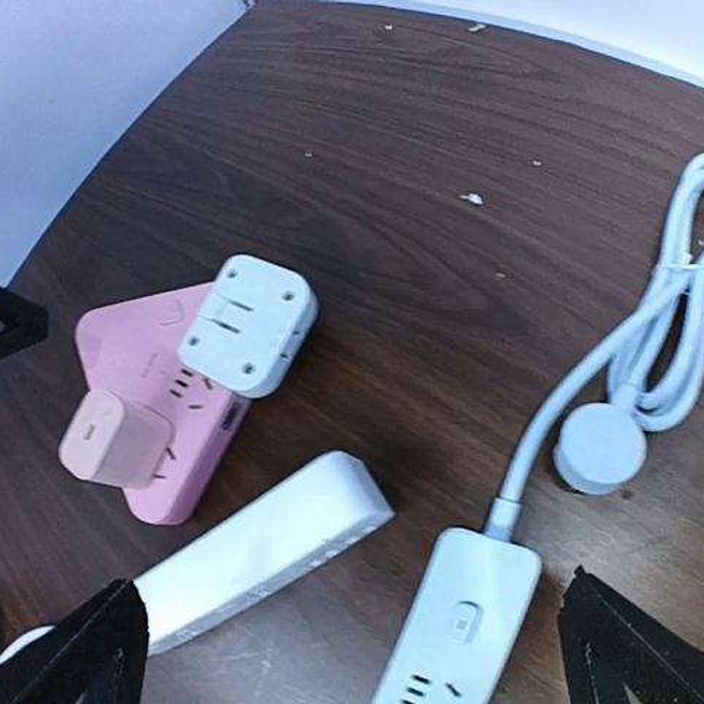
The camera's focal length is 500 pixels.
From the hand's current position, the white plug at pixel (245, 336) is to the left.
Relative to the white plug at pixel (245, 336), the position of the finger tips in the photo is lower.
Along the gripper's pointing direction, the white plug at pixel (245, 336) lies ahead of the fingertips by 15.6 centimeters.
